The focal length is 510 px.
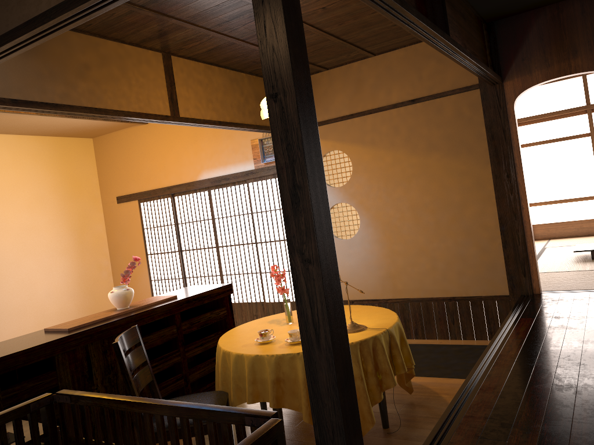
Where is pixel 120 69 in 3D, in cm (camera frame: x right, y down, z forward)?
(-137, -108, 399)

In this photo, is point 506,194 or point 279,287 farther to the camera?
point 506,194

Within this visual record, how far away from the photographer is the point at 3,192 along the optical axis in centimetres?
664

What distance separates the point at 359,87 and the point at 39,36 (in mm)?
3853

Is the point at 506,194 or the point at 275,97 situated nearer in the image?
the point at 275,97

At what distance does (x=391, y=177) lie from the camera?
17.9ft

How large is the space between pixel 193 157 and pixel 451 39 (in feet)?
14.2

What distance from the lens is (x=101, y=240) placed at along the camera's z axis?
781 cm

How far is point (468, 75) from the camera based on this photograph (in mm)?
4972

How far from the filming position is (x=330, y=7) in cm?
395

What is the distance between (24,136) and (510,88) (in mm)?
6088

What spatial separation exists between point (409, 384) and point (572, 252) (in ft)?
13.9

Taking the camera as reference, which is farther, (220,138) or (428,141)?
(220,138)

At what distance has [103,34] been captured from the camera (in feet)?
12.6

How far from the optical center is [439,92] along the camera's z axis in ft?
16.8

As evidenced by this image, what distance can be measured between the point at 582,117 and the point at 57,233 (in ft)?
36.8

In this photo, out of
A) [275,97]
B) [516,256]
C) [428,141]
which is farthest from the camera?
[428,141]

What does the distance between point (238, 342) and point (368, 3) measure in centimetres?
234

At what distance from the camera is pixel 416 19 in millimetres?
2674

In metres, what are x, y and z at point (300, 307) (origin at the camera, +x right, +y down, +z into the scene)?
(0.01, 0.30, 1.54)

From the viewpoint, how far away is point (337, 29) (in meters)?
4.48

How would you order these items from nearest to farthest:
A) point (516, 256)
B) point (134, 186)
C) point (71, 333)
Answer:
point (71, 333), point (516, 256), point (134, 186)

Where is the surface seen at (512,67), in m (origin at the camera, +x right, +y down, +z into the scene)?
(2.00, -1.30, 4.77)
